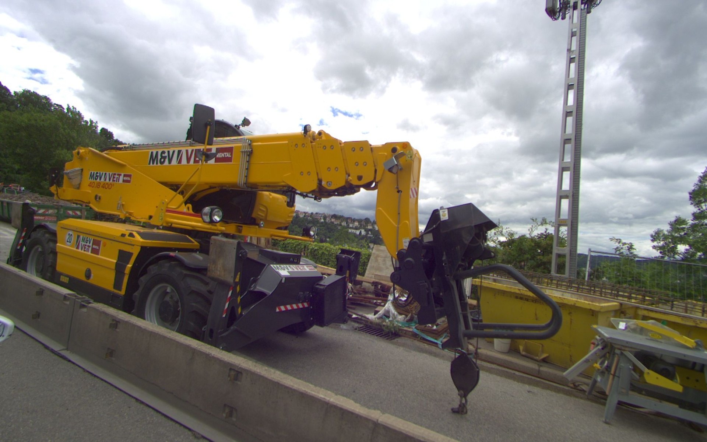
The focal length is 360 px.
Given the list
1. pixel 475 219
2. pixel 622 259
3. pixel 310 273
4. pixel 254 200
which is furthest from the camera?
pixel 622 259

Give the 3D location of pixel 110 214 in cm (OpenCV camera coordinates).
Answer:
(-387, -24, 574)

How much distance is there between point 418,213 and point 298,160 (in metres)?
1.53

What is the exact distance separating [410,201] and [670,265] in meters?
8.48

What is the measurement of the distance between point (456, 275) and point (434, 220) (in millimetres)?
532

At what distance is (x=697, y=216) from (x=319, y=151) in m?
8.80

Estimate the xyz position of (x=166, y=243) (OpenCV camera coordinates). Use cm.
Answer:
(-220, 14, 424)

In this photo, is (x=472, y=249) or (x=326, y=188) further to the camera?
(x=326, y=188)

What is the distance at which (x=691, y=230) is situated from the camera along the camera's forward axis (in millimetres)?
8064

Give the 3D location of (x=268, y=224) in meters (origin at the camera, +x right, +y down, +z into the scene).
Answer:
(-1.32, -0.10, 5.57)

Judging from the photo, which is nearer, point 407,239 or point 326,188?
point 407,239

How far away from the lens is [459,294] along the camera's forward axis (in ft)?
11.0

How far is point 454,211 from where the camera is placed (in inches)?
130

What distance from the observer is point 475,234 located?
3.16 meters

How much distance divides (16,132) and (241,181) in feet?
128

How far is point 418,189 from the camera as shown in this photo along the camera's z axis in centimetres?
385

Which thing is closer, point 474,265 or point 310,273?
point 474,265

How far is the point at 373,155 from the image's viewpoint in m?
3.86

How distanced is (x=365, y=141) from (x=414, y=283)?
1611 mm

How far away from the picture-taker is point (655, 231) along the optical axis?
8.72 meters

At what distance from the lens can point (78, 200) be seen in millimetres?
5920

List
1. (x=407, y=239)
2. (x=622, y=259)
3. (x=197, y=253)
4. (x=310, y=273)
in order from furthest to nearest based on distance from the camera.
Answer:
(x=622, y=259) → (x=310, y=273) → (x=197, y=253) → (x=407, y=239)

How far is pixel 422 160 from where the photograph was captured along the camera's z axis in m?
3.86
